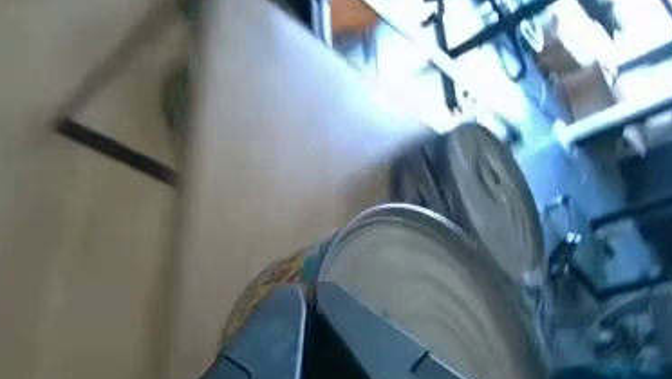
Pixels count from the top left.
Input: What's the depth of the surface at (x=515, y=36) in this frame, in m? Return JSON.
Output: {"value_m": 4.069}
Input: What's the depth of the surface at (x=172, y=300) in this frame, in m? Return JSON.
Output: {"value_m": 0.167}
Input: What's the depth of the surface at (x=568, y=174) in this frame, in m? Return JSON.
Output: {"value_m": 3.961}
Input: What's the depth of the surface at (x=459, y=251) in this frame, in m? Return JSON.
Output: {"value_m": 0.148}
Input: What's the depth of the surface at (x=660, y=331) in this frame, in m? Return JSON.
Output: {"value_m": 2.860}
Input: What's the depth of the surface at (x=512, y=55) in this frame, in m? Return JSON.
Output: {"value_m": 4.078}
